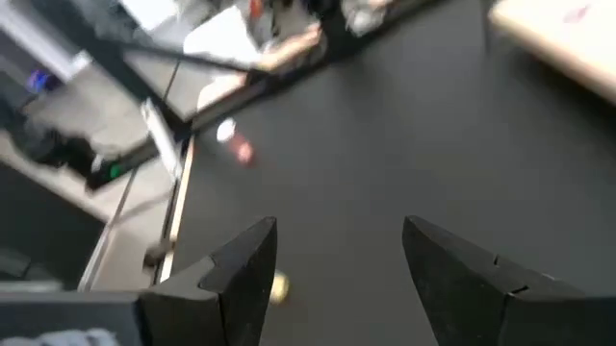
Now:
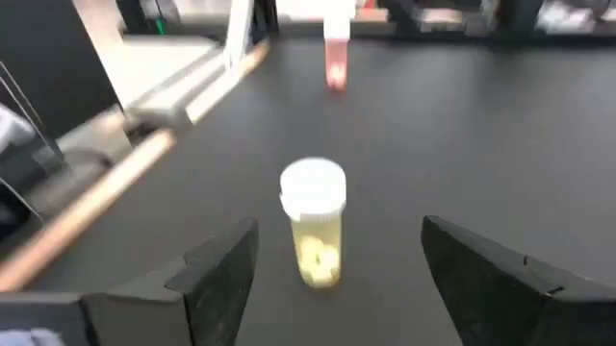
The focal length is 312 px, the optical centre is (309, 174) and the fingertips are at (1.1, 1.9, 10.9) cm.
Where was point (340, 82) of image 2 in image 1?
[248, 154]
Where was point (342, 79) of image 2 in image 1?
[248, 150]
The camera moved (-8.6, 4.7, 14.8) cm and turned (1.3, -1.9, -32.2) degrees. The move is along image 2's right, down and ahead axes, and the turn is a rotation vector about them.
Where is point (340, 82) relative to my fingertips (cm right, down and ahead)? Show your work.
Same point in image 1: (248, 154)
Lens distortion: small
Corrected for the turn = (248, 154) rotated by (-1.3, 1.9, 32.2) degrees = (276, 134)
Shift in x = 276 - 340 = -64 px
Pixels from centre = 276 - 309 = -33 px
Depth = (focal length × move right - pixels from centre × move ahead) / shift = (312 × (-8.6) - (-33) × 14.8) / (-64) = (-2683.2 - (-488.4)) / (-64) = -2194.8 / (-64) = 34.3 cm
Right of the camera = (x - centre x) × depth / focal length = (340 - 309) × 34.3 / 312 = 3.4 cm
Down from the camera = (y - centre y) × depth / focal length = (82 - 174) × 34.3 / 312 = -10.1 cm
Offset = (right, down, depth) - fingertips = (3.4, -10.1, 34.3) - (1.1, 1.9, 10.9) = (2.3, -12.0, 23.4) cm
Between the fingers? no
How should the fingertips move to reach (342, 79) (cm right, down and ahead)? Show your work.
Same point in image 1: (248, 150)
Lens distortion: small
Corrected for the turn = (248, 150) rotated by (-1.3, 1.9, 32.2) degrees = (278, 131)
Shift in x = 278 - 342 = -64 px
Pixels from centre = 278 - 309 = -31 px
Depth = (focal length × move right - pixels from centre × move ahead) / shift = (312 × (-8.6) - (-31) × 14.8) / (-64) = (-2683.2 - (-458.8)) / (-64) = -2224.4 / (-64) = 34.8 cm
Right of the camera = (x - centre x) × depth / focal length = (342 - 309) × 34.8 / 312 = 3.7 cm
Down from the camera = (y - centre y) × depth / focal length = (79 - 174) × 34.8 / 312 = -10.6 cm
Offset = (right, down, depth) - fingertips = (3.7, -10.6, 34.8) - (1.1, 1.9, 10.9) = (2.6, -12.5, 23.9) cm
Between the fingers? no
